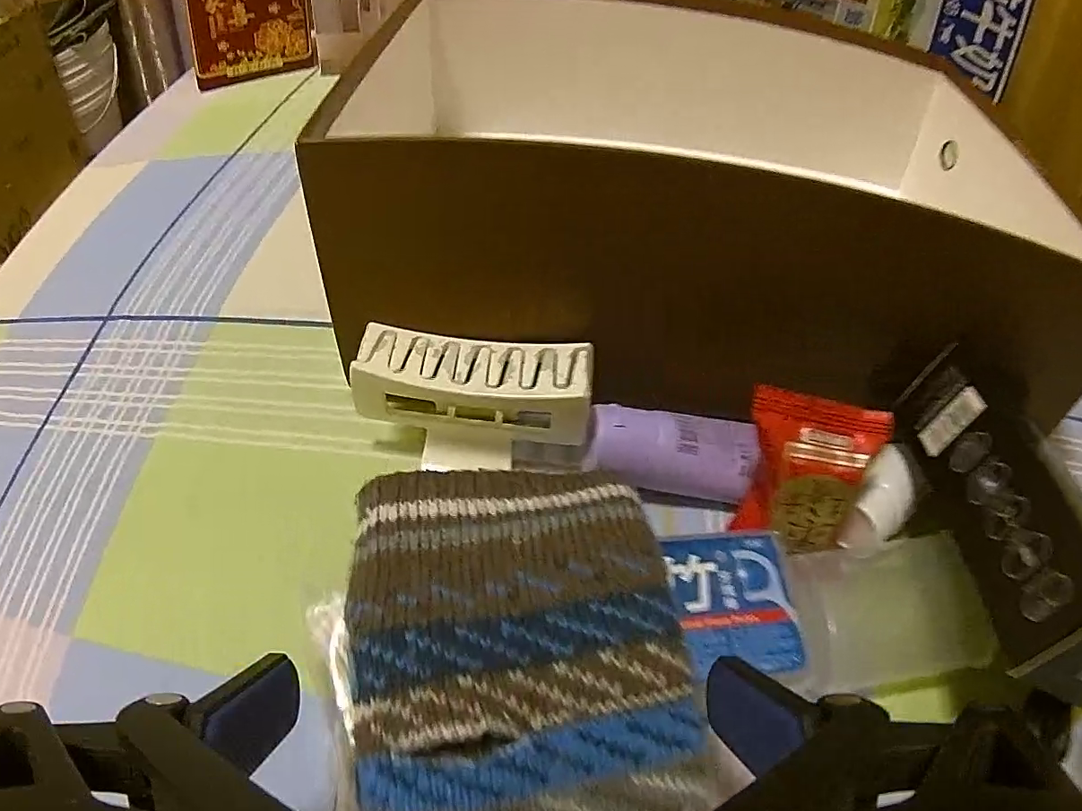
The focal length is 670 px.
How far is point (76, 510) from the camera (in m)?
0.241
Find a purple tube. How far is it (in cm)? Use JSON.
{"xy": [682, 454], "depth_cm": 23.2}
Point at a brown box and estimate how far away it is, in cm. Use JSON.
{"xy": [732, 195], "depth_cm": 18.1}
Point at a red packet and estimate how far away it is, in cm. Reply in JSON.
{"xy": [817, 446], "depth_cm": 20.0}
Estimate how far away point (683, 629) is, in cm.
18.7
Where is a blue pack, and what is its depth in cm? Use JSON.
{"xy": [727, 580], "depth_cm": 19.7}
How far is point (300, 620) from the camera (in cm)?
21.8
